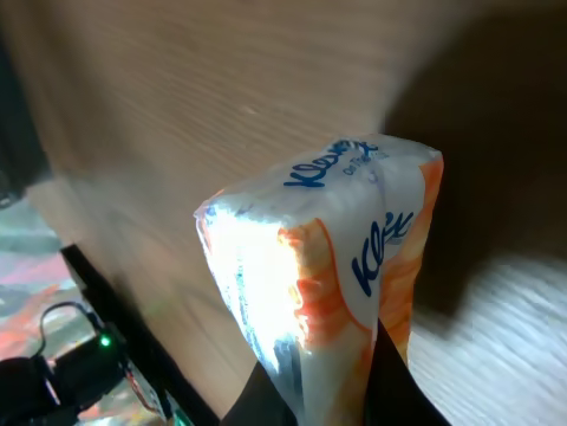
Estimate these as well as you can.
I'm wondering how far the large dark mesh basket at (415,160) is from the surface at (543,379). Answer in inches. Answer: I'd need a view that shows the large dark mesh basket, and this one doesn't.
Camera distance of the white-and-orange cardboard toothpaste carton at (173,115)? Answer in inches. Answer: This photo doesn't show any white-and-orange cardboard toothpaste carton.
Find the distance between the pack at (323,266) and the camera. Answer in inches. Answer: Roughly 2.2 inches.
